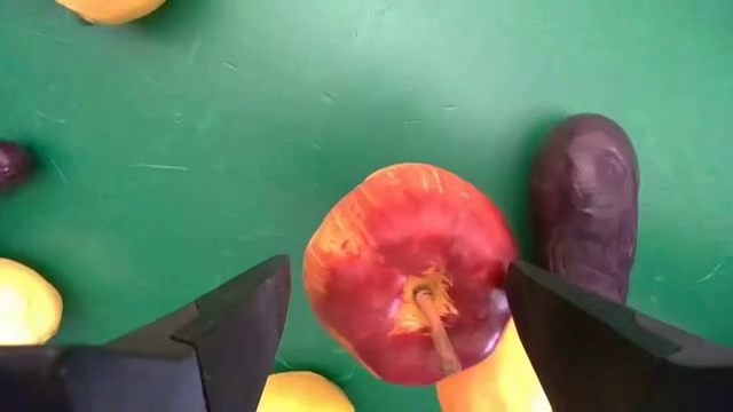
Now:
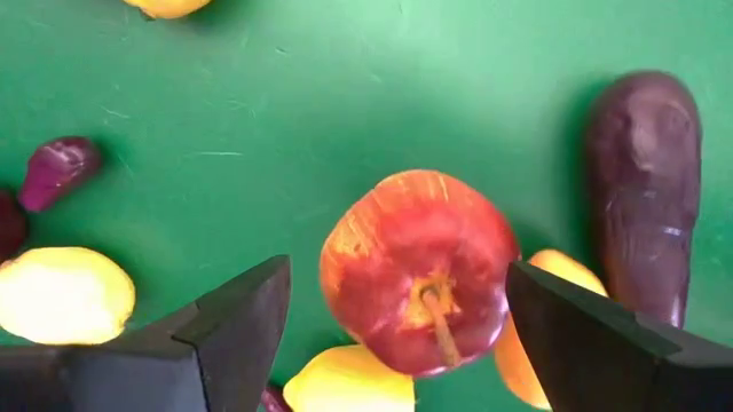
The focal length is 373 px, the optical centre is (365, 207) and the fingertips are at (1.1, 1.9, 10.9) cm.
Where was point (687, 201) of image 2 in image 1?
[625, 246]
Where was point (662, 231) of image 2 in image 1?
[600, 273]
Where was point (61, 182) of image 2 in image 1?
out of view
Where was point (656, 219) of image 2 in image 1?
[595, 260]
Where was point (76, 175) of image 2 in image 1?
[1, 181]
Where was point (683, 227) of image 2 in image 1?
[620, 270]
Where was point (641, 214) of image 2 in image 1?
[581, 255]
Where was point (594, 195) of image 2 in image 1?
[538, 235]
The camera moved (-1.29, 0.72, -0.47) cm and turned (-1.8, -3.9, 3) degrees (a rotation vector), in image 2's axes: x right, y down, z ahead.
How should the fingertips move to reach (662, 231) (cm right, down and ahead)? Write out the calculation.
In image 1: (600, 273)
Lens distortion: small
Corrected for the turn = (600, 273) rotated by (1.8, 3.9, -3) degrees = (639, 250)
Parallax in x = 639 - 662 = -23 px
Pixels from centre = 639 - 365 = 274 px
Depth = (focal length · move right - pixels from centre · move ahead) / parallax = (373 · (-1.29) - 274 · (-0.47)) / (-23) = (-481.17 - (-128.78)) / (-23) = -352.39 / (-23) = 15.3 cm
Right of the camera ≈ 12.4 cm
Down from the camera ≈ 1.0 cm
From the fingertips = (right, down, depth) - fingertips = (12.4, 1.0, 15.3) - (1.1, 1.9, 10.9) = (11.3, -0.9, 4.4) cm
Would closing now pinch that exact spot? no
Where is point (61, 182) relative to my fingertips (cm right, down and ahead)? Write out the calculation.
In image 1: out of view, so can't triangulate
Estimated depth ≈ 18.7 cm
Right of the camera ≈ -15.5 cm
Down from the camera ≈ -1.3 cm
From the fingertips = (right, down, depth) - fingertips = (-15.5, -1.3, 18.7) - (1.1, 1.9, 10.9) = (-16.6, -3.2, 7.8) cm
Would closing now pinch that exact spot? no
